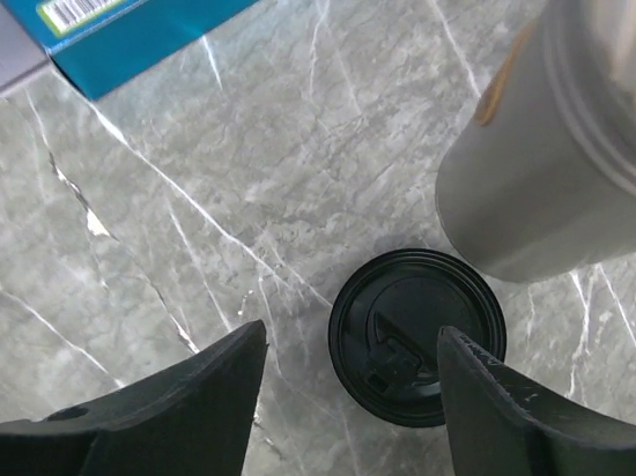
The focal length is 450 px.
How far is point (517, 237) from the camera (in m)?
0.211
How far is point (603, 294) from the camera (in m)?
0.278
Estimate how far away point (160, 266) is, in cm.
25.0
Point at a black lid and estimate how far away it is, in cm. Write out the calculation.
Position in the image: (409, 294)
Opposite edges: (353, 397), (473, 269)
Span in pixels = sqrt((473 - 353)**2 + (397 - 269)**2) = 175 px
Physical span ~ 9.3 cm
Distance from the camera = focal length * physical span / span in pixels = 450 * 9.3 / 175 = 23.9 cm
